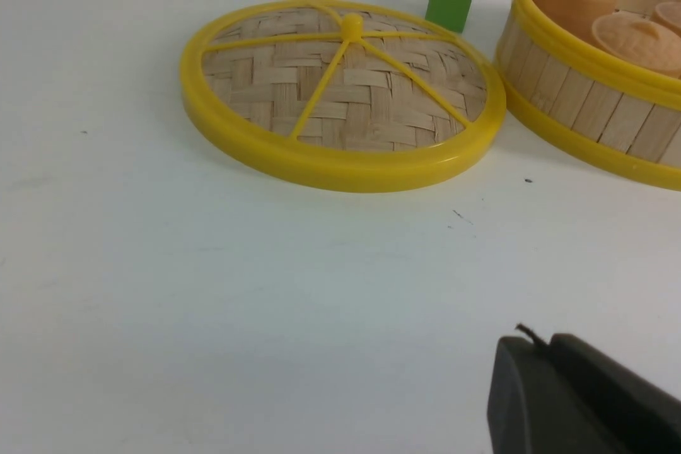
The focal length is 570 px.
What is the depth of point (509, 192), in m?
0.345
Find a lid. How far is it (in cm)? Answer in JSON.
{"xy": [343, 95], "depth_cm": 34.5}
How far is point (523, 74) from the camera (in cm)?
39.2
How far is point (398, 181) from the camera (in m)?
0.328
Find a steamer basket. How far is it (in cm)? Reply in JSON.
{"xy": [627, 117], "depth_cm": 34.7}
